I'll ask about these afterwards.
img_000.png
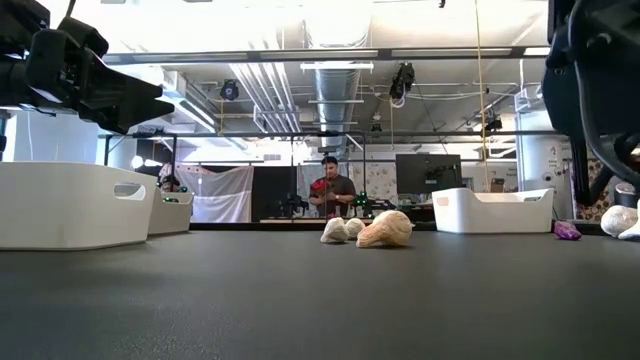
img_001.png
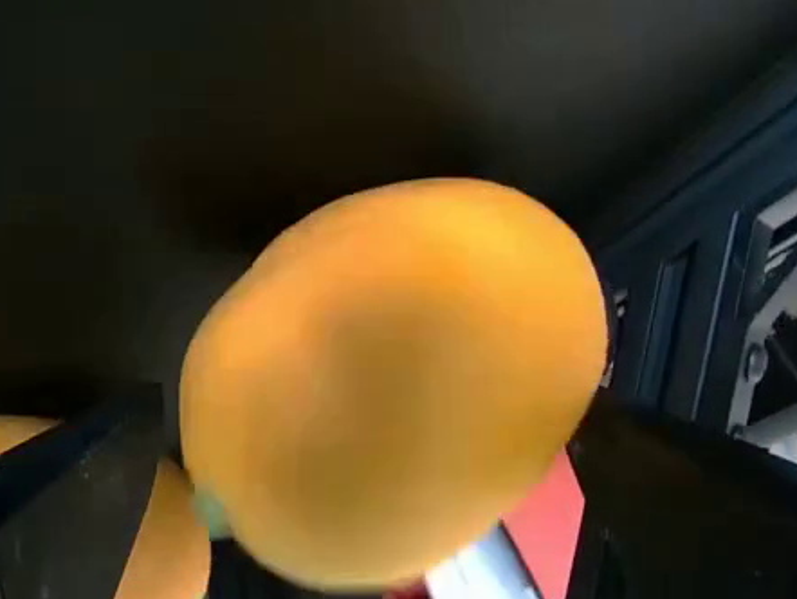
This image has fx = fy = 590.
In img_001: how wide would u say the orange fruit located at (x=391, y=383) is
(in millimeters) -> 73 mm
